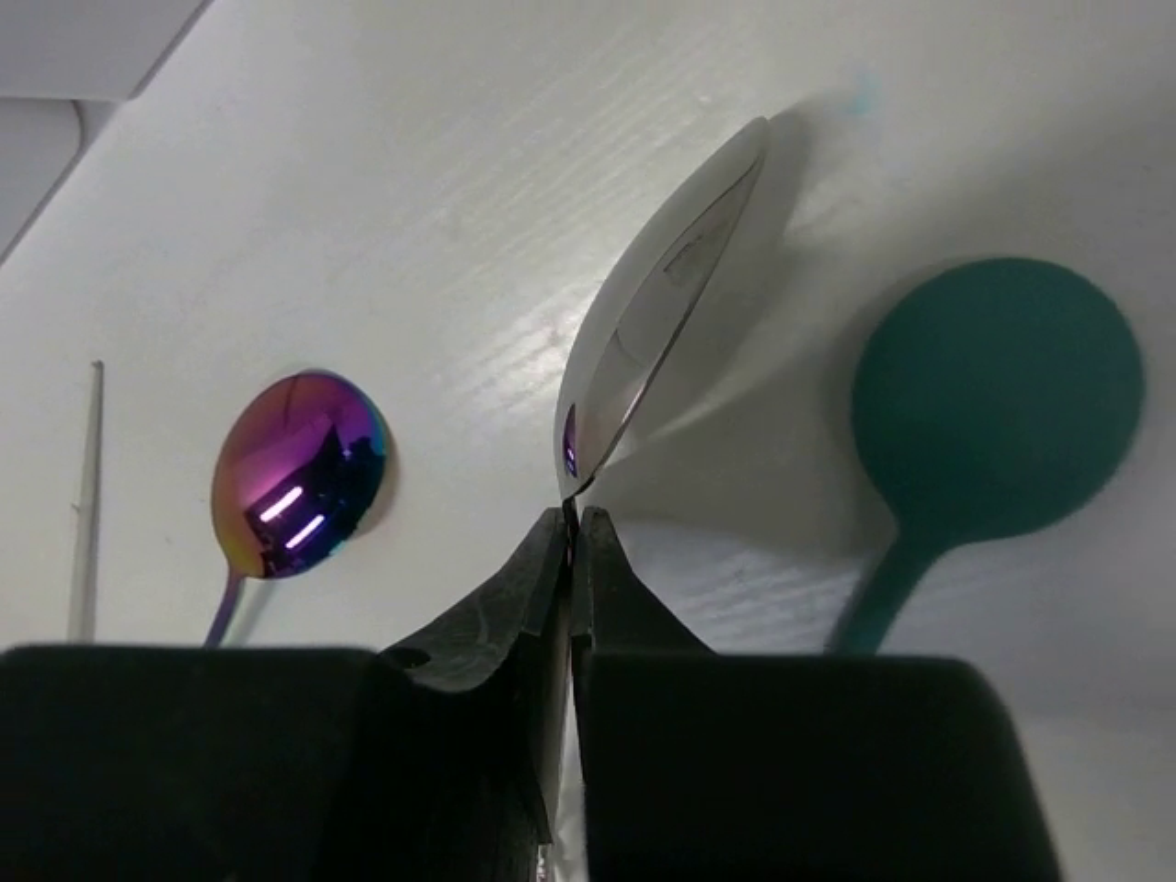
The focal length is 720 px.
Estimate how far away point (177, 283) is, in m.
0.179
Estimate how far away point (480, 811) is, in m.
0.059
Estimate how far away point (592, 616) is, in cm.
8.9
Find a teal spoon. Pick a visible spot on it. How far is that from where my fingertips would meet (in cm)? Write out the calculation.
Where the fingertips would meet: pixel (575, 528), depth ≈ 14.9 cm
Teal spoon: pixel (998, 386), depth ≈ 11.5 cm
Ahead = object depth - fingertip depth = 11.5 - 14.9 = -3.4 cm
Right of the fingertips ≈ 6.9 cm
Down from the fingertips ≈ -2.7 cm
Straight-line distance = √(ahead² + right² + down²) = √((-3.4)² + 6.9² + (-2.7)²) = 8.2 cm
